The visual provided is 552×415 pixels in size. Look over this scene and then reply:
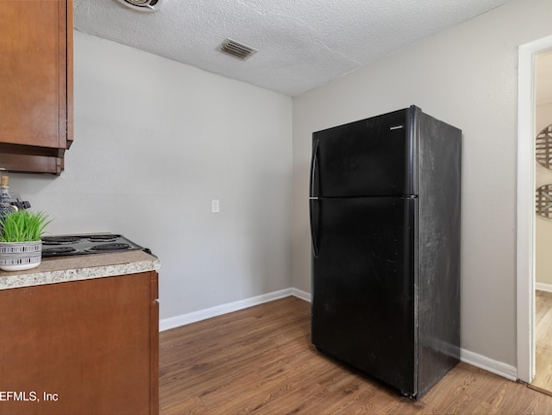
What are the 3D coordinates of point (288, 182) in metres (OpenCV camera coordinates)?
(0.15, -0.31, 3.45)

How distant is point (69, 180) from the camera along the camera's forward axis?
2027mm

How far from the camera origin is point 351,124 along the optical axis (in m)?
1.87

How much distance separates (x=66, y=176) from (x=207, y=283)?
1.53m

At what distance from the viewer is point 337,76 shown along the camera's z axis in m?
2.90

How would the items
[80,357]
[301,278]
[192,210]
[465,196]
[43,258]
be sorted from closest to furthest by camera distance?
[80,357] → [43,258] → [465,196] → [192,210] → [301,278]

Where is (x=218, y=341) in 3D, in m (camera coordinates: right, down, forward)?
(-0.48, 1.12, 2.29)

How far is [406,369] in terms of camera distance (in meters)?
1.63

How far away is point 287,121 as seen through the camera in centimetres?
343

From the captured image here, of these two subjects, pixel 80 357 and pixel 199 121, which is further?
pixel 199 121

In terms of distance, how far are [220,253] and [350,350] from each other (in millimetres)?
1526

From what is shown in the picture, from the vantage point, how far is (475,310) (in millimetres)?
2037

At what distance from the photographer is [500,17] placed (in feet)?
6.33

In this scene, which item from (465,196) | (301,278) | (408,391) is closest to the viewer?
(408,391)

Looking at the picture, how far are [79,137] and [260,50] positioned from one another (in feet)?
5.38

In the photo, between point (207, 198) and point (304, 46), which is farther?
point (207, 198)

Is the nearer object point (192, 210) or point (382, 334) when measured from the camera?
point (382, 334)

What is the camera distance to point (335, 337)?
2.00 m

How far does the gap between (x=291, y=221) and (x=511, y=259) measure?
210cm

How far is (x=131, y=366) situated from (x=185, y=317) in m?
1.69

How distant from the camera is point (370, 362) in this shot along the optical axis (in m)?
1.80

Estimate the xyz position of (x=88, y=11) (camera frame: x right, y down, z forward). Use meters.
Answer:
(-1.29, -1.35, 1.84)

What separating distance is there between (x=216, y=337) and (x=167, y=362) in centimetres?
46
